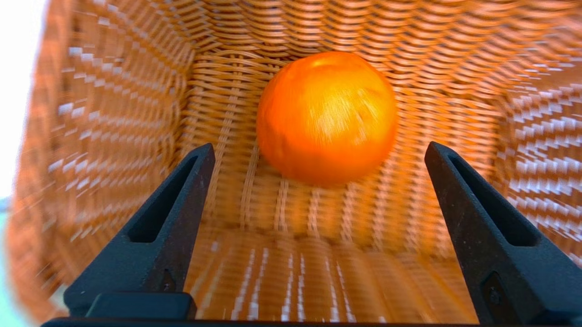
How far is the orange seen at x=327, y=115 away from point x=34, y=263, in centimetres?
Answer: 14.4
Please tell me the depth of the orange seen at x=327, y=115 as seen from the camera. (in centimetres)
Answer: 14.5
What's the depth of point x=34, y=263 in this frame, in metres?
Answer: 0.123
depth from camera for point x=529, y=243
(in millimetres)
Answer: 76
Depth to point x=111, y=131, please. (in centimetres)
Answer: 15.3
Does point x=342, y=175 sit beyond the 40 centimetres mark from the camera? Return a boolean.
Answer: False
